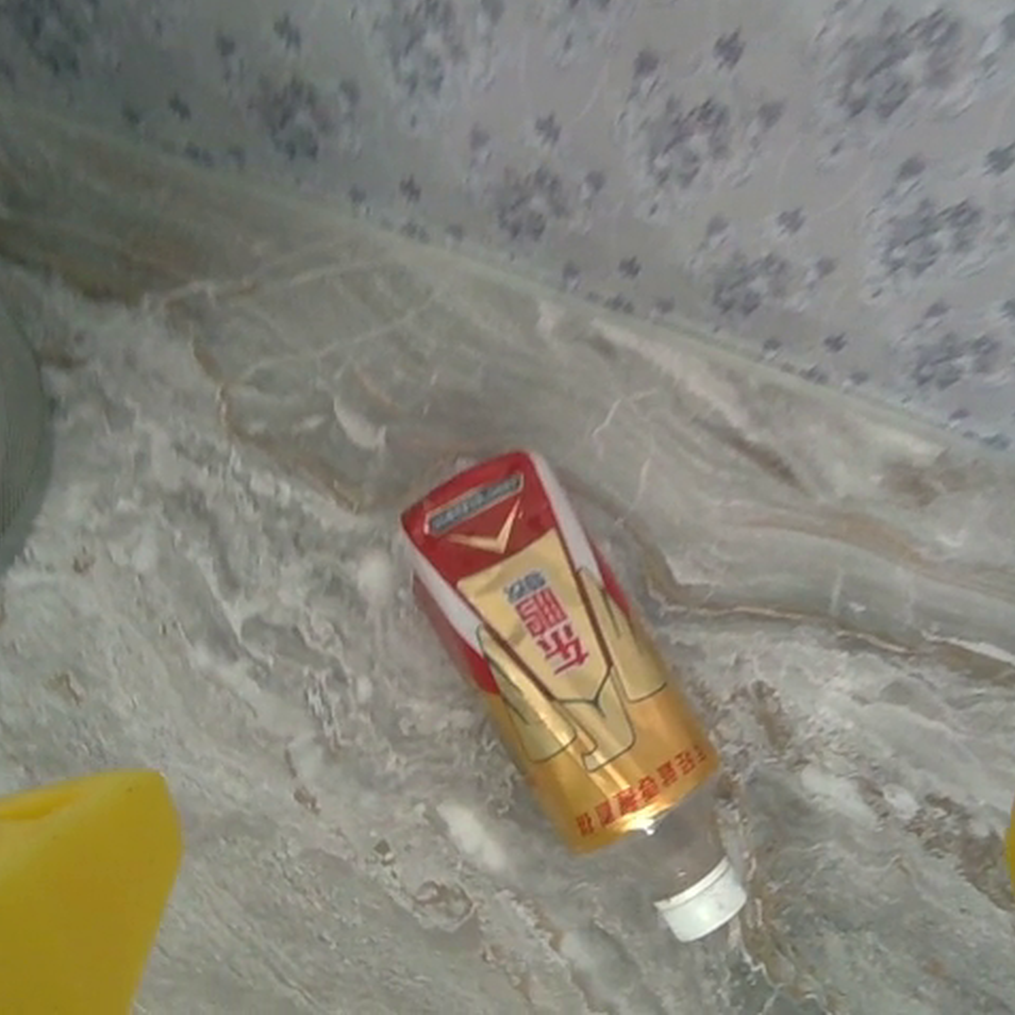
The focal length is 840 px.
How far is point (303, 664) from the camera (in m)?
0.33
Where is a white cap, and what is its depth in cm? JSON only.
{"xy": [718, 896], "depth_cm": 28.5}
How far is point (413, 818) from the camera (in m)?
0.32
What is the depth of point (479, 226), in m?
0.43
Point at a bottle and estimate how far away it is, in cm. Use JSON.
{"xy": [522, 601], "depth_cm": 29.4}
